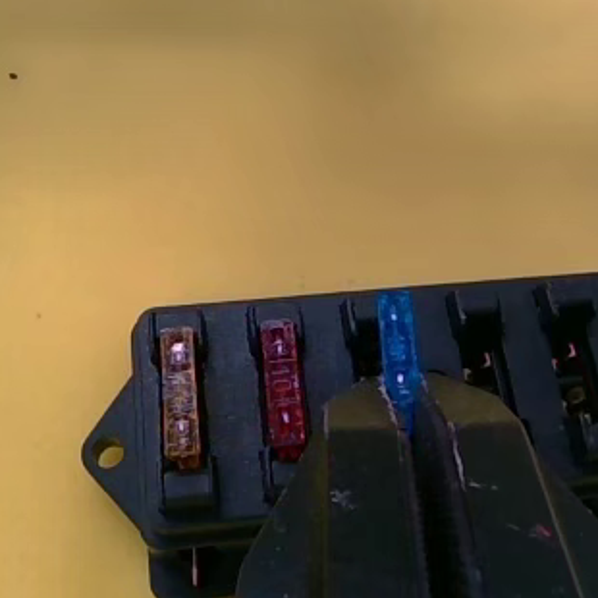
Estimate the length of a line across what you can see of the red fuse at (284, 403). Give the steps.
Actual size: about 2.1 cm
Endpoints: (278, 321), (289, 460)
Size in the image = sqrt((289 - 278)^2 + (460 - 321)^2) = 139 px
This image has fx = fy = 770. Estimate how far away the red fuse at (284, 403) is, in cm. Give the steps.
Distance = focal length * actual size / size in the image = 770 * 2.1 / 139 = 11.6 cm
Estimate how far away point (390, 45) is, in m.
0.176
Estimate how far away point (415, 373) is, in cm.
9.7
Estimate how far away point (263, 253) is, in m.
0.150
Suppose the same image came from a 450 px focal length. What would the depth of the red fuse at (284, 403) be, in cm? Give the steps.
Distance = focal length * actual size / size in the image = 450 * 2.1 / 139 = 6.8 cm
